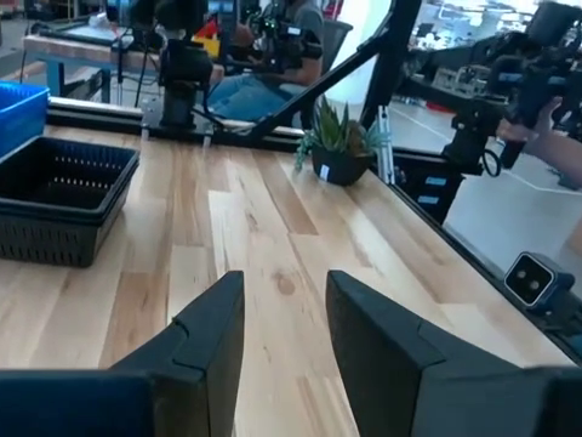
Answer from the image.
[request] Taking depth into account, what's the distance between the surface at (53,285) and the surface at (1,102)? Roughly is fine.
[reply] Approx. 41 cm.
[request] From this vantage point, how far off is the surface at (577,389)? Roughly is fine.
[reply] Approx. 4 cm.
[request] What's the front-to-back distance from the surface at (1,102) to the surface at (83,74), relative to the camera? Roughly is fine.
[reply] Approx. 144 cm.
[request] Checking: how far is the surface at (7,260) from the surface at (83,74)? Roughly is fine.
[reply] Approx. 204 cm.
